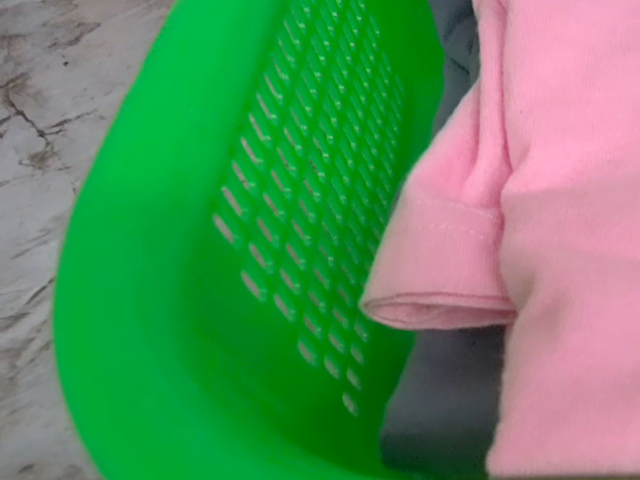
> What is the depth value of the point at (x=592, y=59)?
Roughly 15.6 centimetres
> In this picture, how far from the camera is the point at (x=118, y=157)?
Roughly 13.5 centimetres
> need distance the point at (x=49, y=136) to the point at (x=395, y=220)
Roughly 21.5 centimetres
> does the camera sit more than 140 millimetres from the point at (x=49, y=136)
Yes
